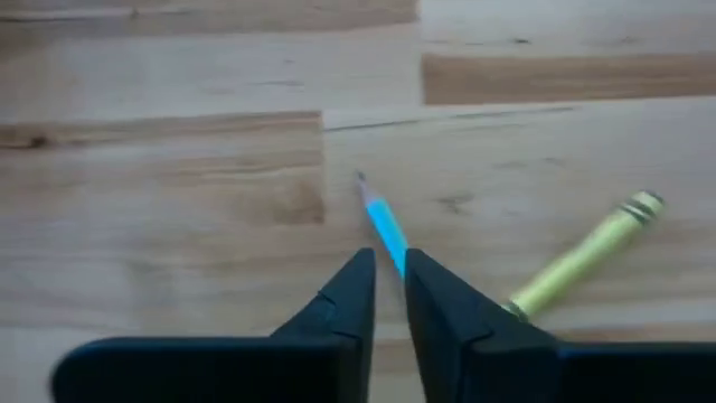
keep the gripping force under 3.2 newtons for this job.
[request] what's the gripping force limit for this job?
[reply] the gripping force should stay under 3.2 newtons.
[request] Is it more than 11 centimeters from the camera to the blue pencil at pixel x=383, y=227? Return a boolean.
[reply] true
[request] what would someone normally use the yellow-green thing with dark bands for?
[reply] coloring or drawing
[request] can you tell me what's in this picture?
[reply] a dark gripper is over a light wooden surface with a short blue pencil by its jaws and a yellow-green crayon off to the right.
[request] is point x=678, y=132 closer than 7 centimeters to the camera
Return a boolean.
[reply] false
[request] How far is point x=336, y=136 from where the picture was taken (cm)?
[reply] 13.8 centimeters
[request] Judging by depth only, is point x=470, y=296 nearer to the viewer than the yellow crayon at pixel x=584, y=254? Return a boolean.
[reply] true
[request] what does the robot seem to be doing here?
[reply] picking up a blue pencil
